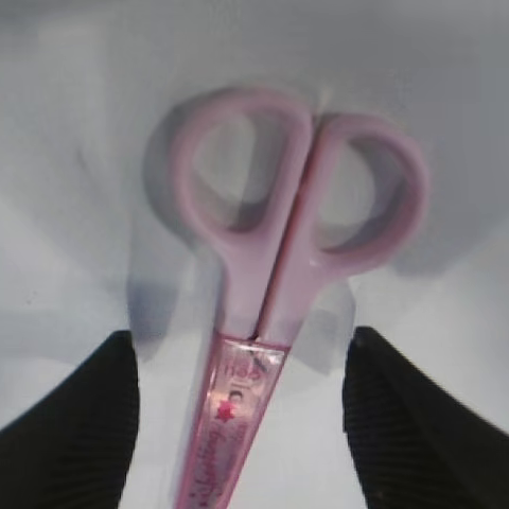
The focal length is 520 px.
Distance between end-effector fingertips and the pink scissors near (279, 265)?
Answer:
2.4 cm from the fingertips.
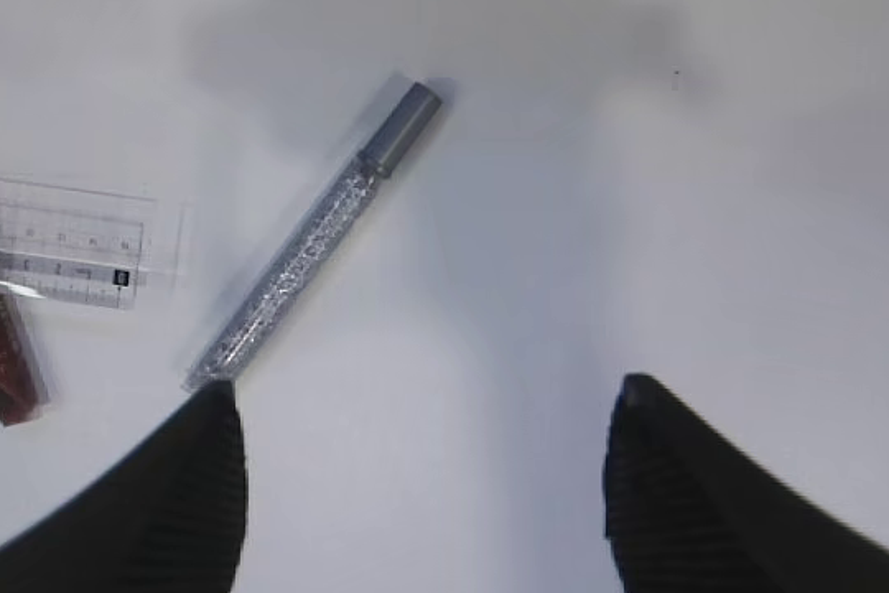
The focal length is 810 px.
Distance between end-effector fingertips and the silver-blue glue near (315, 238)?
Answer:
15.4 cm from the fingertips.
